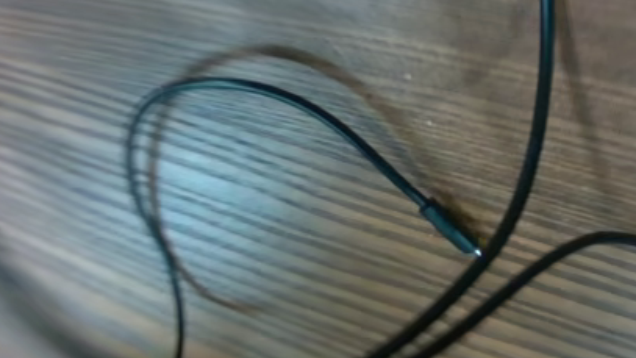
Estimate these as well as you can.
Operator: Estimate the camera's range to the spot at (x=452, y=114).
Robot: Estimated at 5.9in.
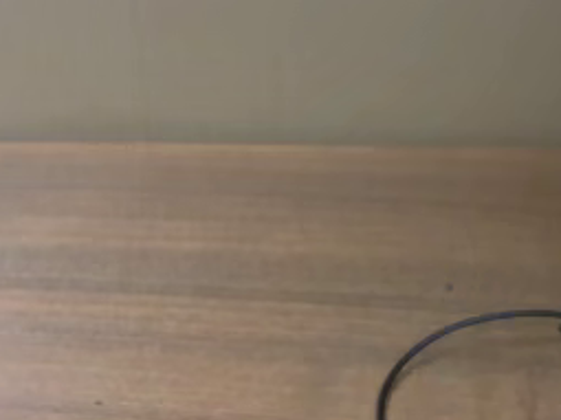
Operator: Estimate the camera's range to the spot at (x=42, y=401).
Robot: Estimated at 14.7in.
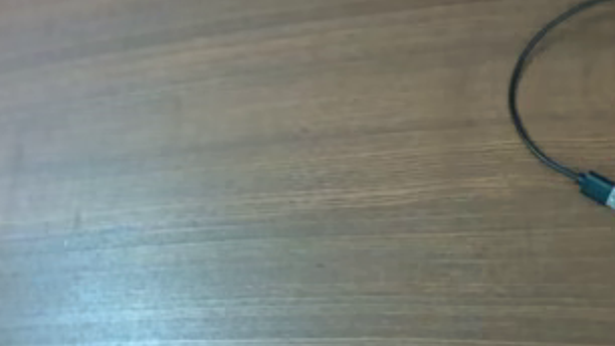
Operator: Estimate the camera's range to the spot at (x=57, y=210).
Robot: Estimated at 19.6in.
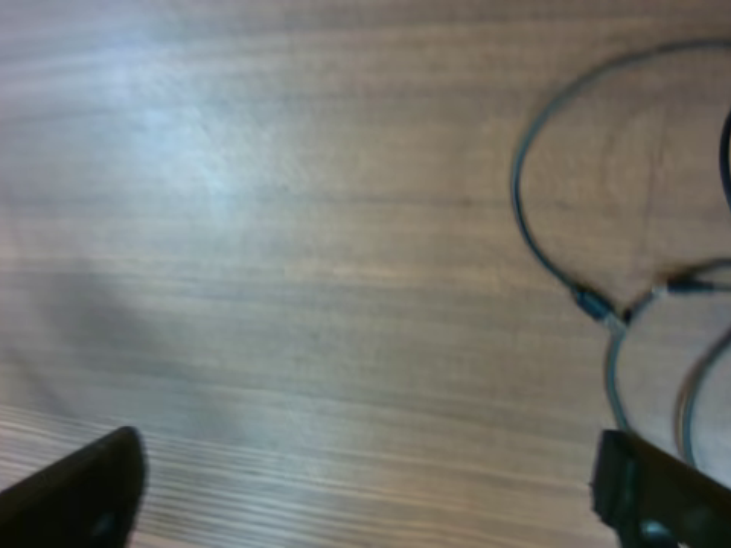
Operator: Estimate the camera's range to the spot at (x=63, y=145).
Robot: Estimated at 14.0in.
